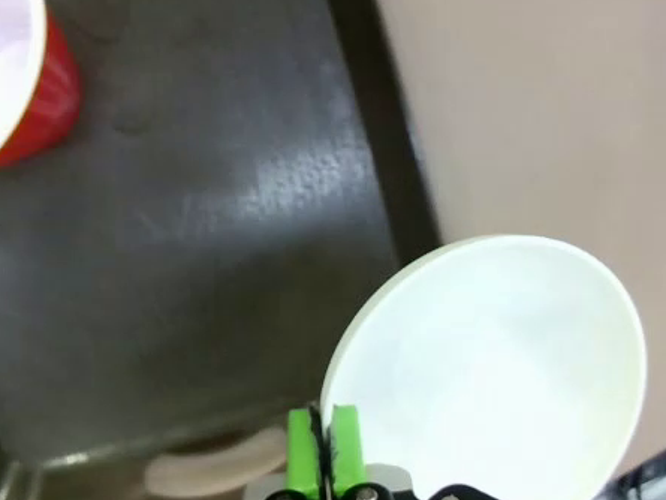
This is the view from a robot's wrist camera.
Query: quick q: the spot at pixel (133, 413) under 30 inches from the cam?
Result: yep
Query: Quick one: the spot at pixel (353, 478) or the spot at pixel (273, 449), which is farther out from the camera?
Result: the spot at pixel (273, 449)
Query: What is the distance between the camera and the spot at pixel (54, 334)?
Result: 10.0 inches
Query: From this vantage point, how far off is the spot at pixel (95, 148)?
Result: 9.7 inches
Query: I want to know how far the spot at pixel (92, 333) is from the camera.
Result: 10.2 inches
Query: How far away does the spot at pixel (138, 136) sit from the point where this was shot?
Result: 9.9 inches
